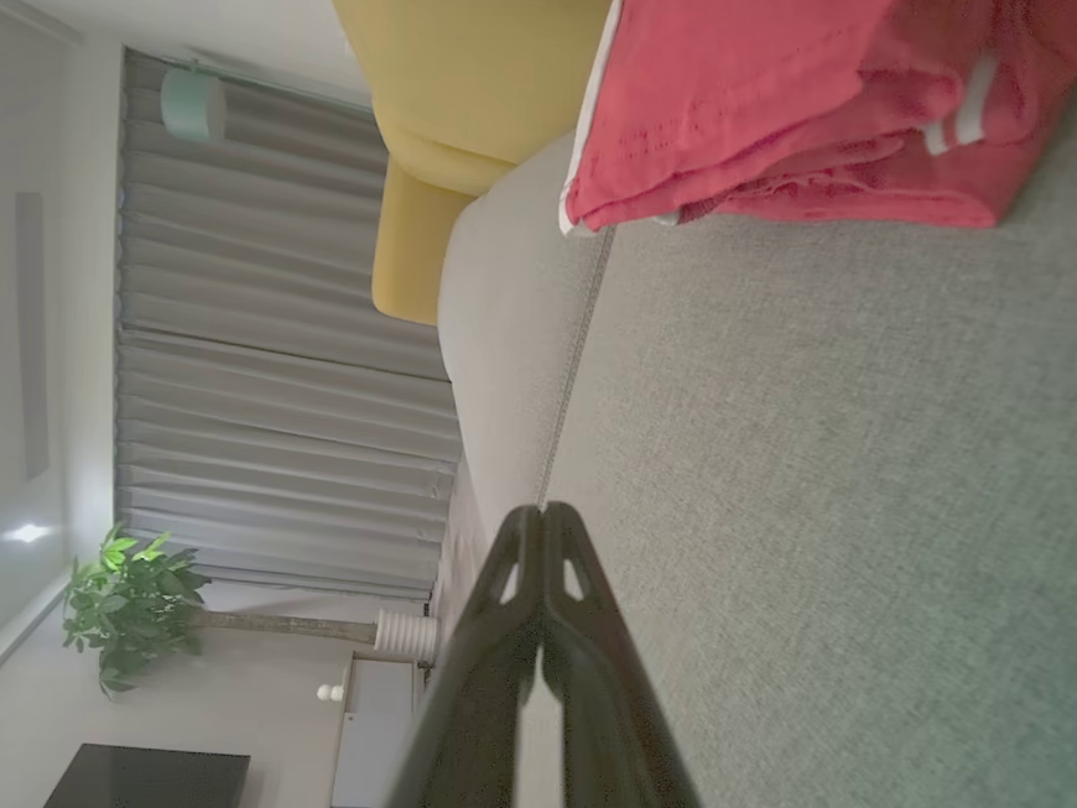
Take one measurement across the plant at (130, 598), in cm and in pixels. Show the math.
Physical size ≈ 66.5 cm
Edges: (101, 545), (161, 656)
Size in the image = √((161 - 101)² + (656 - 545)²) = 126 px
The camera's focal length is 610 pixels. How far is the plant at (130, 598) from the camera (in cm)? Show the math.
Distance from the camera = focal length × physical size / size in the image = 610 × 66.5 / 126 = 321.9 cm
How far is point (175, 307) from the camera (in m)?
3.381
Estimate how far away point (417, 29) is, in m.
0.636
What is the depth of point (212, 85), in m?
2.666
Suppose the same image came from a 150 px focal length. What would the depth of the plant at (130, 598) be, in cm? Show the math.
Distance from the camera = focal length × physical size / size in the image = 150 × 66.5 / 126 = 79.2 cm
